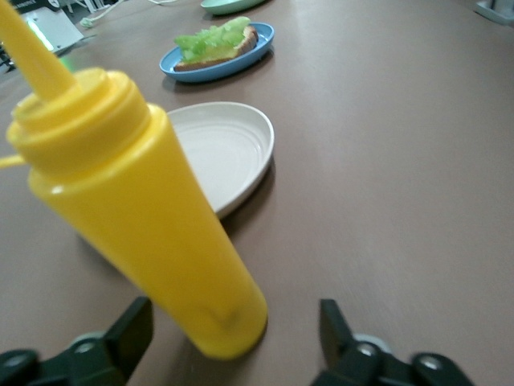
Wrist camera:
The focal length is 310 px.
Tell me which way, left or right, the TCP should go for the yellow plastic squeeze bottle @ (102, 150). left
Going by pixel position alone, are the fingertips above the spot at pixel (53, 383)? yep
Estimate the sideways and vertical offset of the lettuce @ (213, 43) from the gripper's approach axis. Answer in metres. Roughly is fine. left: 0.06 m / up: 0.25 m
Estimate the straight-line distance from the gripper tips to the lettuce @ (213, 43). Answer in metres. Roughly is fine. 0.43 m
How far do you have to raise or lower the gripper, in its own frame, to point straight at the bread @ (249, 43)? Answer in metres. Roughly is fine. up: 0.26 m
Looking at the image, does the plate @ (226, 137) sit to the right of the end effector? nope
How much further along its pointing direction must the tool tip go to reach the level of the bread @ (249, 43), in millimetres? 362 mm
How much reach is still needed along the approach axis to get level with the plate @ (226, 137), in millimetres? 181 mm
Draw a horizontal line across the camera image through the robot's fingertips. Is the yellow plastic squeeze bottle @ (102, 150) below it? nope
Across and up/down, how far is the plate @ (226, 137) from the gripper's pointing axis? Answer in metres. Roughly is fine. left: 0.02 m / up: 0.10 m
